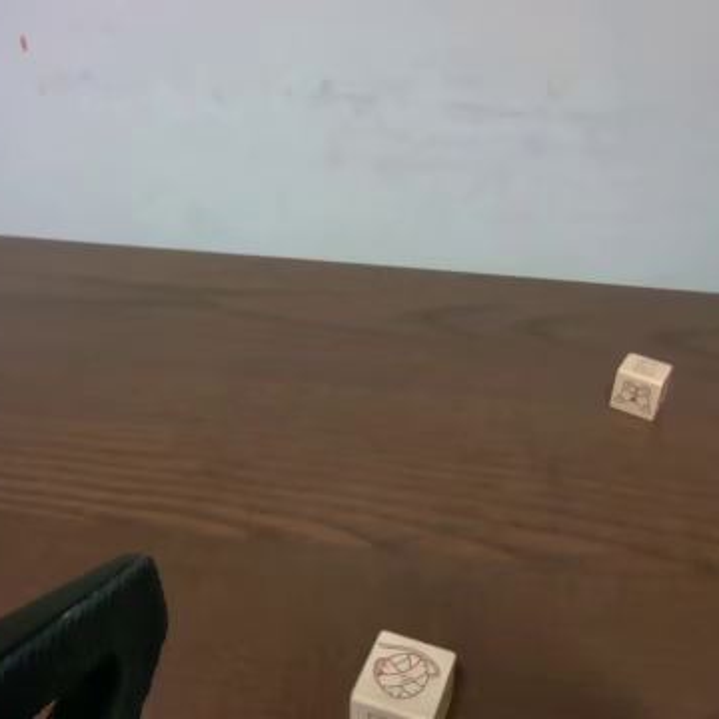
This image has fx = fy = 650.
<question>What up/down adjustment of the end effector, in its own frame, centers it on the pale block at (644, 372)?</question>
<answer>12.2 cm down</answer>
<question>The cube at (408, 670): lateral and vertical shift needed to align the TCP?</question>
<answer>1.7 cm to the left; 13.2 cm down</answer>
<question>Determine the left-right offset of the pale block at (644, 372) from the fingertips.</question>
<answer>12.2 cm to the right</answer>
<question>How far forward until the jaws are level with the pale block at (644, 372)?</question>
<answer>about 30.7 cm</answer>
